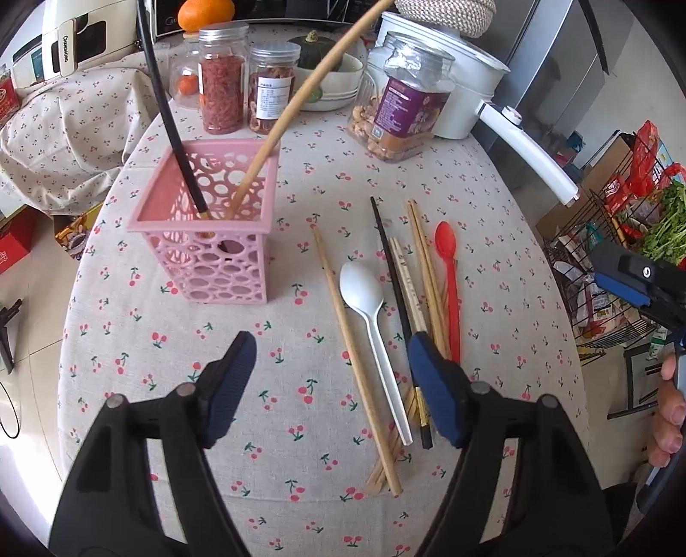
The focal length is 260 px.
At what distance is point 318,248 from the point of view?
0.771 ft

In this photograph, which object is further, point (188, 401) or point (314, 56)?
point (314, 56)

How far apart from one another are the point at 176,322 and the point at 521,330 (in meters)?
0.34

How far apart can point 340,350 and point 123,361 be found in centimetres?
17.6

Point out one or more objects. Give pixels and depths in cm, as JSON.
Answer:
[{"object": "squash", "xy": [312, 53], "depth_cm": 28.1}, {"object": "nut jar", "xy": [407, 94], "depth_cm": 23.2}, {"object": "pink perforated basket", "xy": [206, 240], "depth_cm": 12.3}, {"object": "black chopstick", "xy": [395, 283], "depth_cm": 22.7}, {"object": "white spoon", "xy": [369, 317], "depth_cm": 20.6}, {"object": "red spoon", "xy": [448, 274], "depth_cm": 24.2}]

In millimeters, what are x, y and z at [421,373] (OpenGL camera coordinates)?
(36, -42, -96)

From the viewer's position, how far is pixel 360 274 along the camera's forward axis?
0.22 metres

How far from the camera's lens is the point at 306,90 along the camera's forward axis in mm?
111

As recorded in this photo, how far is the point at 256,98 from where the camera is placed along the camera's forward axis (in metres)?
0.26

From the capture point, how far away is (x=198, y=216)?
0.649 feet

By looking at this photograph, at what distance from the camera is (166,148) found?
26.2 centimetres

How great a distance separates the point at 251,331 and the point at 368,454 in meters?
0.13

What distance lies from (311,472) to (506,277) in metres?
0.29

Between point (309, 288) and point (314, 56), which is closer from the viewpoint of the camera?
point (309, 288)

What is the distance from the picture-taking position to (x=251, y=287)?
0.17 meters

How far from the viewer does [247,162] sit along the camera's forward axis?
0.16m

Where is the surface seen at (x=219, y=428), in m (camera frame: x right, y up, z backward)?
(-0.035, -0.050, -0.066)

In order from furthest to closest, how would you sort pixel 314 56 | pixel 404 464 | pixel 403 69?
pixel 314 56
pixel 403 69
pixel 404 464
